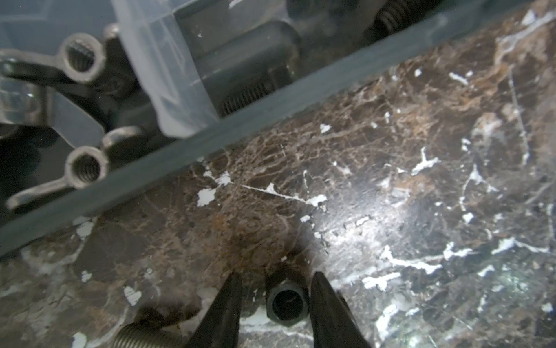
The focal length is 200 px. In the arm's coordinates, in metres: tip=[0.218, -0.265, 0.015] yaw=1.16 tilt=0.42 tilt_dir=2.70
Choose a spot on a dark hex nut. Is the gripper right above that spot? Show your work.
Dark hex nut: at (287, 304)
Where the gripper would land: (274, 286)
Error right in the picture ≈ 0.006 m
Error up in the picture ≈ -0.009 m
Picture right, in the arm's axes = (cos(yaw), sin(yaw)) = (cos(1.16), sin(1.16)) = (0.399, 0.917)
Picture up, in the arm's axes = (-sin(yaw), cos(yaw)) = (-0.917, 0.399)
Move = error right · picture right + error up · picture up = 0.006 · (0.399, 0.917) + (-0.009) · (-0.917, 0.399) = (0.011, 0.002) m
Target = tip + move = (0.218, -0.265) + (0.011, 0.002) = (0.229, -0.263) m
Distance to move = √(0.011² + 0.002²) = 0.011 m
Lined up (within 0.02 m)? 0.011 < 0.02, so yes
